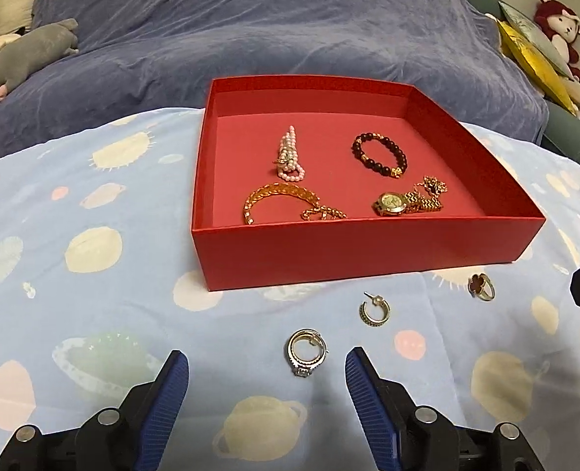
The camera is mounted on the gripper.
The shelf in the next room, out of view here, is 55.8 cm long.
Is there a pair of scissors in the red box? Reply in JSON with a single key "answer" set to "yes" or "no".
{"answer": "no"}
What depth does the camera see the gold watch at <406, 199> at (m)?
~0.224 m
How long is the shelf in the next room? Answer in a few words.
55.8 cm long
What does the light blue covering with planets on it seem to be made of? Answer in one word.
Fabric
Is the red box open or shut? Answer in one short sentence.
The red box is open.
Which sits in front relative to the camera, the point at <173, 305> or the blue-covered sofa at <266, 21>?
the point at <173, 305>
